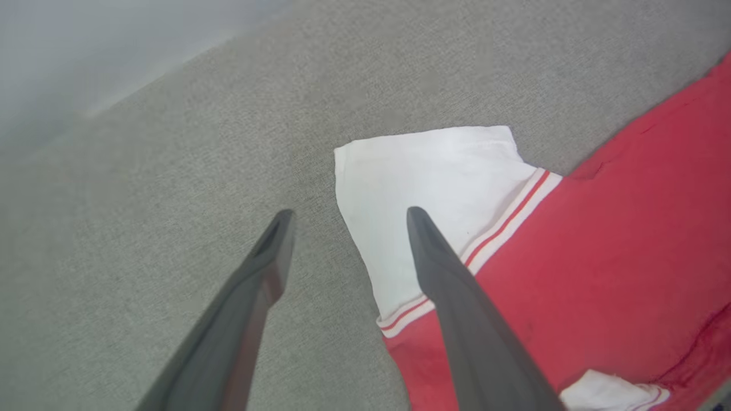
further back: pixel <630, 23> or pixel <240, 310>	Pixel <630, 23>
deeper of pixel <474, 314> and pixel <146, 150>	Pixel <146, 150>
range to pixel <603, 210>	9 in
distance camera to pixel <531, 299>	8 in
